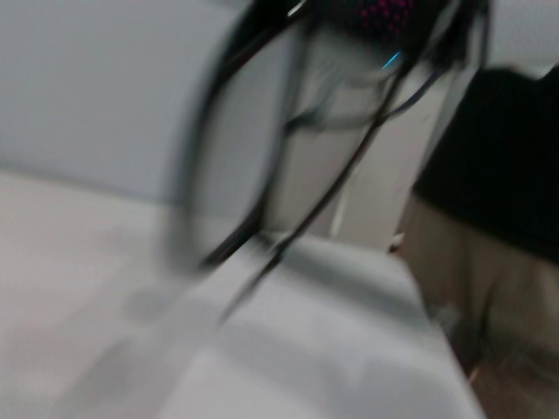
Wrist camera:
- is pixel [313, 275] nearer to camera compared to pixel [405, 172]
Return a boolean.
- True
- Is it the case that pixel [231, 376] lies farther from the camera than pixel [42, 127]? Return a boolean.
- False
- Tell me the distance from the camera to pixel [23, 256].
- 21.0 in.
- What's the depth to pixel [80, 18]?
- 23.6 in.
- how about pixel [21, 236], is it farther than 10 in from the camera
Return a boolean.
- True
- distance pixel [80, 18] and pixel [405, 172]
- 31.4 in.
